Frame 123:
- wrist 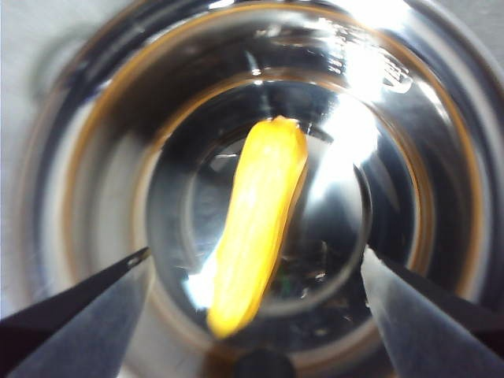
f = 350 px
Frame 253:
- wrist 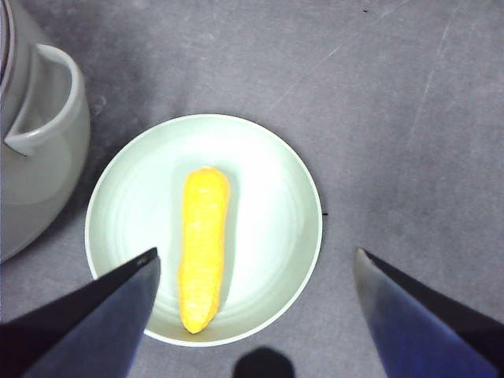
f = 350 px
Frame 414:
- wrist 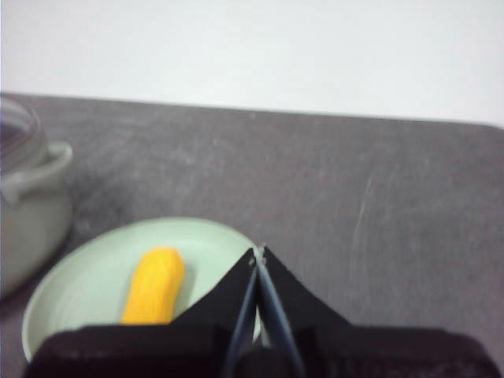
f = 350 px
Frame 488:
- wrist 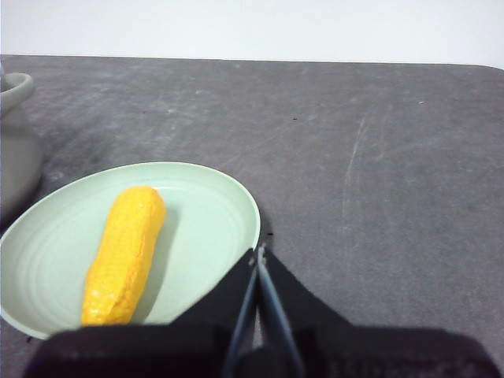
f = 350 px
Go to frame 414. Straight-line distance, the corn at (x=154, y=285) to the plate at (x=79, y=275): 9.2 centimetres.
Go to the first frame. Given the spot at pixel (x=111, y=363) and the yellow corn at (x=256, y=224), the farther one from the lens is the yellow corn at (x=256, y=224).
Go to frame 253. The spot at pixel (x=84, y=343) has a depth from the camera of 8.1 centimetres.
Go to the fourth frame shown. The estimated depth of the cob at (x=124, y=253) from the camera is 24.4 centimetres.
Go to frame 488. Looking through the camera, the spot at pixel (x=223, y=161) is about 41.3 centimetres away.
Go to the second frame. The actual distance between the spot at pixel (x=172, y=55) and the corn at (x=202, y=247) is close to 21.5 centimetres.
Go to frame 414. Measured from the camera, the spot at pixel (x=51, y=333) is 28.6 centimetres away.
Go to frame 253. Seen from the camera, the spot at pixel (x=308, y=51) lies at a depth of 38.7 centimetres.
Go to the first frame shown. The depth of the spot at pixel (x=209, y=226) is 25.2 centimetres.
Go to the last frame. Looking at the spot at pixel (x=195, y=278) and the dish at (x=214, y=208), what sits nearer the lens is the spot at pixel (x=195, y=278).
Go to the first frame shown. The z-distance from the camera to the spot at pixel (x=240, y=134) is 25.8 centimetres.
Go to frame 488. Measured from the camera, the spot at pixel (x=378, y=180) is 37.1 centimetres away.
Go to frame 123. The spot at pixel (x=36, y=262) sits 17.6 centimetres from the camera.
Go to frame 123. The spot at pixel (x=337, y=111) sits 23.3 centimetres from the camera.
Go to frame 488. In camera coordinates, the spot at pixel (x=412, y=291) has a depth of 25.8 centimetres.
